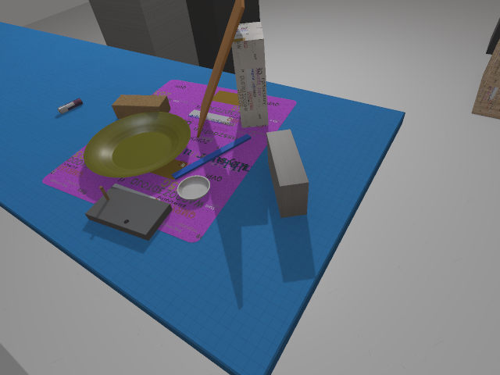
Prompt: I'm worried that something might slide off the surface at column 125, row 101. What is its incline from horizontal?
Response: Roughly 2°

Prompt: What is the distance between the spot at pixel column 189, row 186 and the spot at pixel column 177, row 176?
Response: Roughly 3 centimeters

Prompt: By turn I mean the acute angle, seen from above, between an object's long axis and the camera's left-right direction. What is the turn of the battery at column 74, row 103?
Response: Roughly 47°

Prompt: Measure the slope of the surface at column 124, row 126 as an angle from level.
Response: Roughly 30°

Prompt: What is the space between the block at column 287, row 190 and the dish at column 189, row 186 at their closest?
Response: Roughly 9 centimeters

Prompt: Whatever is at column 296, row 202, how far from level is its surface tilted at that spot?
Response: Roughly 90°

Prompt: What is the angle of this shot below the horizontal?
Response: Roughly 45°

